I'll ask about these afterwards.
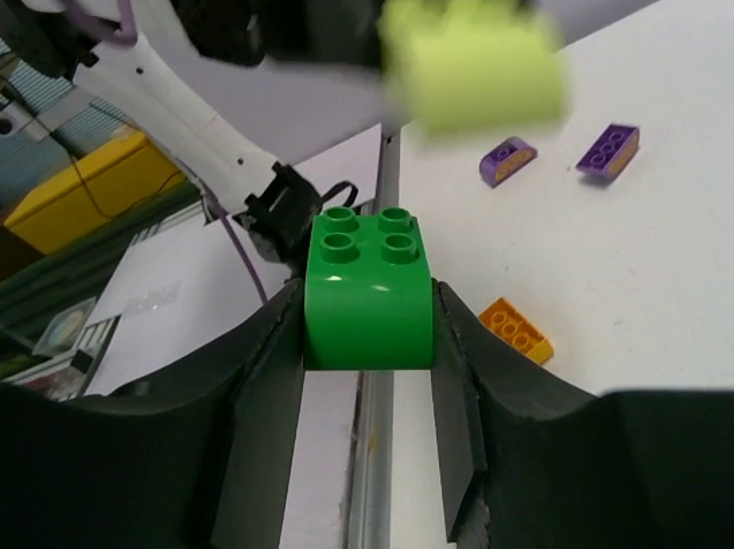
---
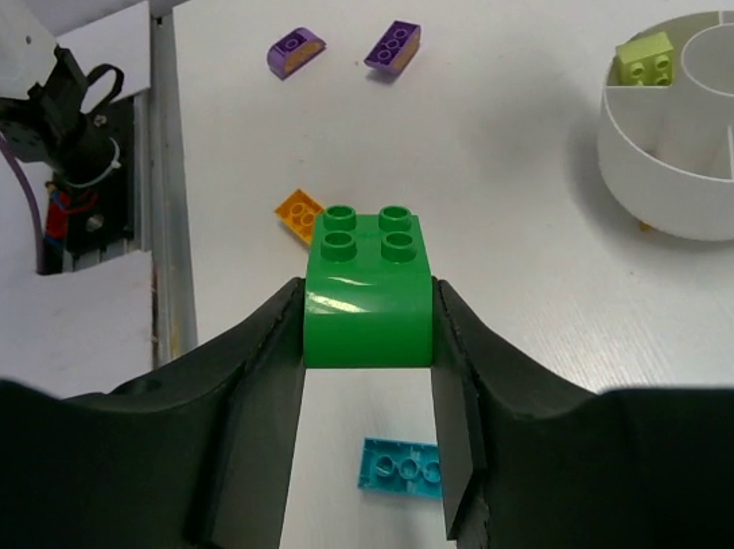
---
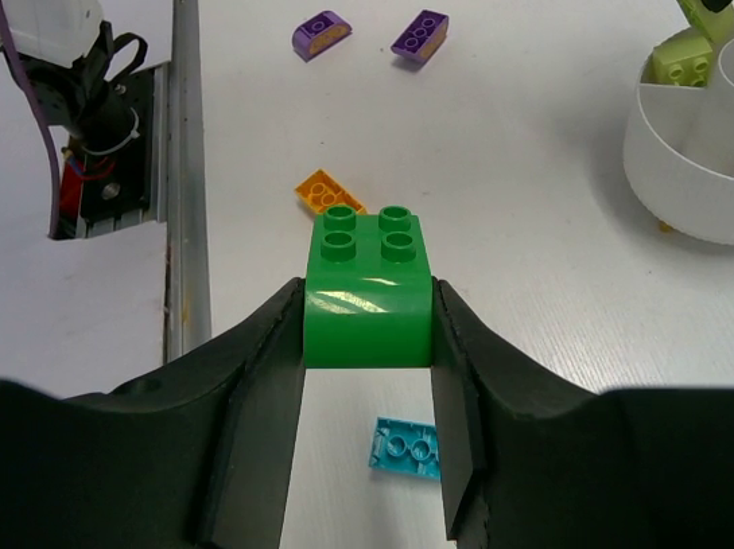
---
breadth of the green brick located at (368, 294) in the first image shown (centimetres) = 3.2
